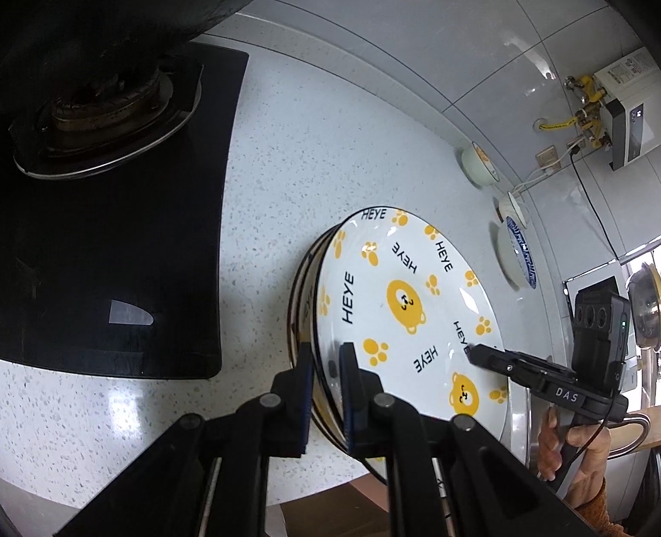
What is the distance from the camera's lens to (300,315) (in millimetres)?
133

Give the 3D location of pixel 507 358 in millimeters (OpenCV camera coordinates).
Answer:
(152, 75, 177)

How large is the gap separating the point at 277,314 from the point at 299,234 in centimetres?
7.0

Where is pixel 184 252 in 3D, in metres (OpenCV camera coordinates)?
(-0.095, -0.011, 0.152)

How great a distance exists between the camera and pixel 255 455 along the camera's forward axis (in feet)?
0.171

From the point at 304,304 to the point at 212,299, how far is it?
63mm

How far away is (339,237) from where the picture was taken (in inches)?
6.18

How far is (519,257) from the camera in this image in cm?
53.1

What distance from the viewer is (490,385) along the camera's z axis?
18.3cm

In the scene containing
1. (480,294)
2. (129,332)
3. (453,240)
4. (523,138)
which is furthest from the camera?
(523,138)

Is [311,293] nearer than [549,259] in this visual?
Yes

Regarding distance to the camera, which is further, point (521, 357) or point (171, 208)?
point (521, 357)

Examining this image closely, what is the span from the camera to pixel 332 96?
13.53 inches

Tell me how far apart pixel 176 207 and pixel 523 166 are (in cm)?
98.7

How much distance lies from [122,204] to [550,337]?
3.576ft

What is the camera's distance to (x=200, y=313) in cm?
14.5

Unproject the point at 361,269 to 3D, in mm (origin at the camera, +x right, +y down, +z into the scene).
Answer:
(21, 1, 175)

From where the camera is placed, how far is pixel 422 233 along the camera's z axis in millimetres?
212

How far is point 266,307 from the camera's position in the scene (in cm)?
17.6

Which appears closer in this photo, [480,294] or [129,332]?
[129,332]

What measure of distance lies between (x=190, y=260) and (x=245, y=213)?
2.38 inches

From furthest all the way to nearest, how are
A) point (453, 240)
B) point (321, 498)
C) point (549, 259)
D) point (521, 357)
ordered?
point (549, 259) → point (453, 240) → point (521, 357) → point (321, 498)

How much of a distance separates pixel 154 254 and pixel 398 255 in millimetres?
175
